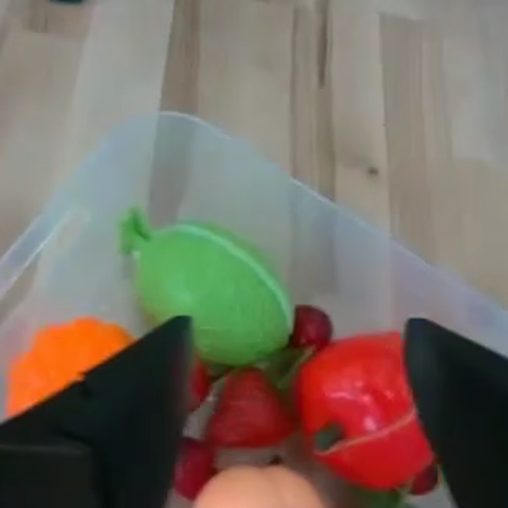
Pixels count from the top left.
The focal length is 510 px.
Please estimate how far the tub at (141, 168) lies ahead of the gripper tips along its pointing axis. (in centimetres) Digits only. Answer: 15.9
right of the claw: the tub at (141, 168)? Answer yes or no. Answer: no
